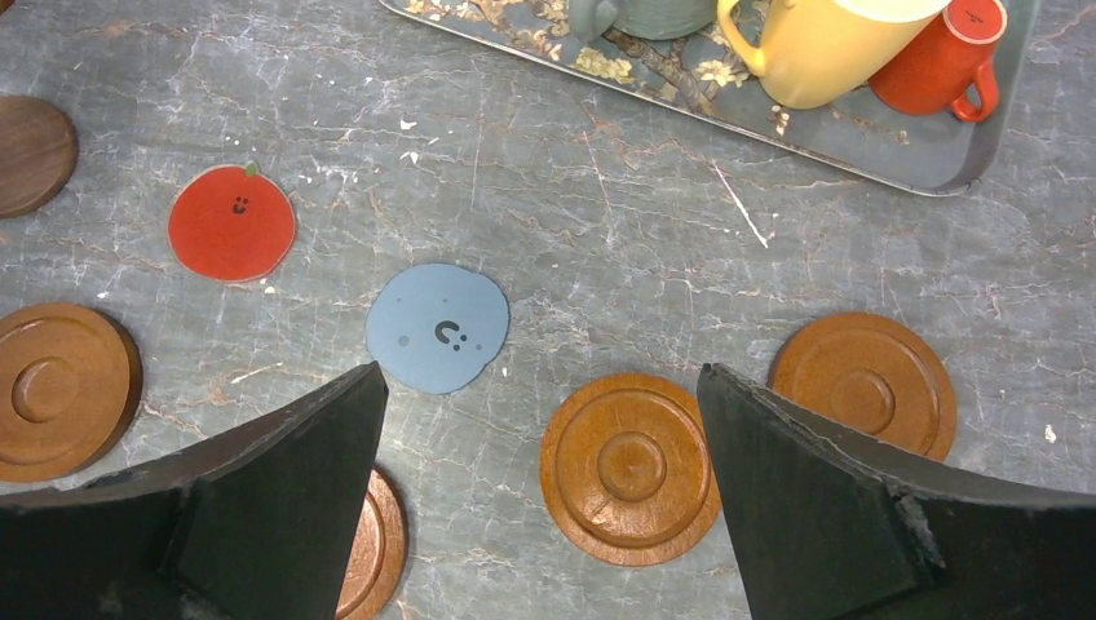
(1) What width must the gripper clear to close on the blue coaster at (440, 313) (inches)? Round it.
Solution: 3 in
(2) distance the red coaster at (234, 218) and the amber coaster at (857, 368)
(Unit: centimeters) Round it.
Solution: 41 cm
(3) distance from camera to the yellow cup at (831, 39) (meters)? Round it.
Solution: 0.30 m
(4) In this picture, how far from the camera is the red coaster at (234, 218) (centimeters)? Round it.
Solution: 37 cm
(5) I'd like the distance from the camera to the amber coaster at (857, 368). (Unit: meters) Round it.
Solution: 0.34 m
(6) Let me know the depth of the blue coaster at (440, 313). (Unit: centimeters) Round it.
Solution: 35 cm
